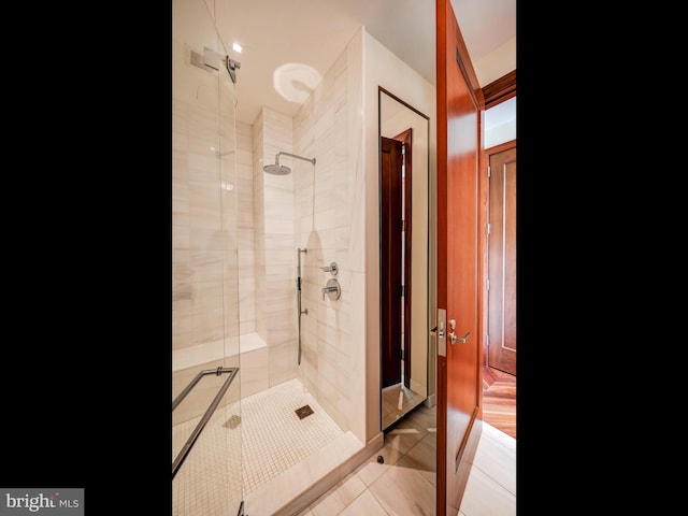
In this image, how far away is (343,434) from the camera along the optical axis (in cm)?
139

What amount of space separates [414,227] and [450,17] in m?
1.06

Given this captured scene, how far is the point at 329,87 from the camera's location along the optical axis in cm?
158

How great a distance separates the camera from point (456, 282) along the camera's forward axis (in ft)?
3.20

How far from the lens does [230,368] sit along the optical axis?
1062 millimetres

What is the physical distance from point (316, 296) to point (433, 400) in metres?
1.24

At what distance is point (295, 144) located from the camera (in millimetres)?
2104

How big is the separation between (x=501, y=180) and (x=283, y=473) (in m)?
2.96

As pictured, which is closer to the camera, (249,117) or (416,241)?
(416,241)

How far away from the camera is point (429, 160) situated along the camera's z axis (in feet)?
5.45

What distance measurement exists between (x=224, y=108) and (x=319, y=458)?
1926 mm

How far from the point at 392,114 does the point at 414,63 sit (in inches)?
16.8

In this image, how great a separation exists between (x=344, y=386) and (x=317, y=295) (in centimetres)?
71

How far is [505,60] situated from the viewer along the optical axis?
1.37 metres

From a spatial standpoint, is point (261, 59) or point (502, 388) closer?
point (261, 59)

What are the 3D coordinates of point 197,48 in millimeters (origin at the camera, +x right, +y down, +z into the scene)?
(-571, -813, 856)

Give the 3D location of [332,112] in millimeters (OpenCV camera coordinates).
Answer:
(-80, -1029, 1557)

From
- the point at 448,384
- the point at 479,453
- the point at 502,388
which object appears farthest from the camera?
the point at 502,388

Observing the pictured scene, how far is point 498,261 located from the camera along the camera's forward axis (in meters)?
2.31

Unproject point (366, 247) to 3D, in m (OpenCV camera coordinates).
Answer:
(0.13, -0.06, 1.30)

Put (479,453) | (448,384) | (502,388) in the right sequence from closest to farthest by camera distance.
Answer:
(448,384) → (479,453) → (502,388)

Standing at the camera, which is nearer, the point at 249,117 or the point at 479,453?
the point at 479,453

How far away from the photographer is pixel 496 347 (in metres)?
2.33
